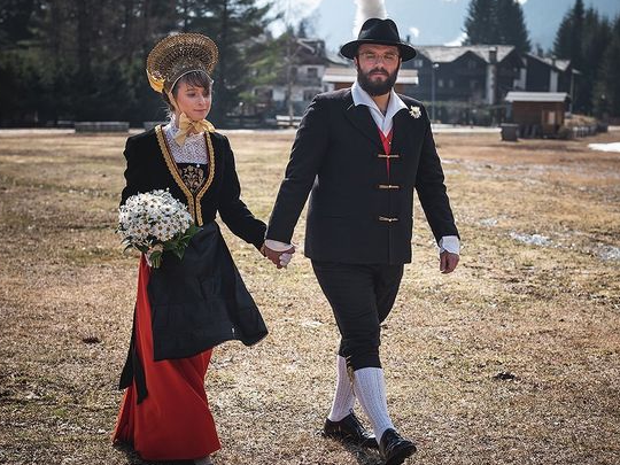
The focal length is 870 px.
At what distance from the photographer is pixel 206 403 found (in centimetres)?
450

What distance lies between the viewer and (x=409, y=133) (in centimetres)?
475

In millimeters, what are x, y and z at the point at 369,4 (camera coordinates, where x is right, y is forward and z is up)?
(340, 5013, 1312)

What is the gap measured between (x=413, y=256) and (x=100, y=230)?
4.78 m

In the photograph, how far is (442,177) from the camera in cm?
509

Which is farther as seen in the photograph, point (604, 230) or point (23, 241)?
point (604, 230)

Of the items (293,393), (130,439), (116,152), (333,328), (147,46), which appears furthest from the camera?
(147,46)

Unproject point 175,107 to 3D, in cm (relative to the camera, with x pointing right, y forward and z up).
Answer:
(-73, 474, 68)

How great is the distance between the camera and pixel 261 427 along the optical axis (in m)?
5.06

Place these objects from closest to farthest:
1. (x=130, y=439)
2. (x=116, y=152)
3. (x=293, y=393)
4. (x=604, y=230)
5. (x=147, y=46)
(x=130, y=439) → (x=293, y=393) → (x=604, y=230) → (x=116, y=152) → (x=147, y=46)

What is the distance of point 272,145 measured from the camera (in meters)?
35.5

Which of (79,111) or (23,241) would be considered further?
(79,111)

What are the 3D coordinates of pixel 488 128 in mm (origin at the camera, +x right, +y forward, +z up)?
(15822, 76867, 9258)

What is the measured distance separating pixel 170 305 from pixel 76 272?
18.1 ft

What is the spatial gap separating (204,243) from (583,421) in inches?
99.7

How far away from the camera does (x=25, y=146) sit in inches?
1179

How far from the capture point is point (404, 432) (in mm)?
5034

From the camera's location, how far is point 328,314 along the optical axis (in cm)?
795

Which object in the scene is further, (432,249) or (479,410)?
(432,249)

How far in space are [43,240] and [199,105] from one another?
7.75 metres

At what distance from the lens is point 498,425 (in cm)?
513

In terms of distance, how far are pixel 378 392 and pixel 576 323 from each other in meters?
3.82

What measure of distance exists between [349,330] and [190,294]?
0.86 meters
